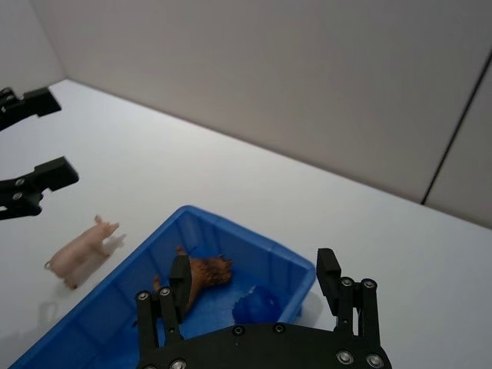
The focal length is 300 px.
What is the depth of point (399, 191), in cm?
45.8
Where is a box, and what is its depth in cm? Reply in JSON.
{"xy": [247, 231], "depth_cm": 33.3}
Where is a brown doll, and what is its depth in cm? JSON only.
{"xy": [201, 274], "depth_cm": 34.3}
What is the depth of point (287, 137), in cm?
53.2
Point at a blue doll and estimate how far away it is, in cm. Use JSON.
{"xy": [257, 305], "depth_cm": 30.5}
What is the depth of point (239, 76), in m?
0.516
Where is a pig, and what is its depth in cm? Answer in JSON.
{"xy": [81, 252], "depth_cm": 36.8}
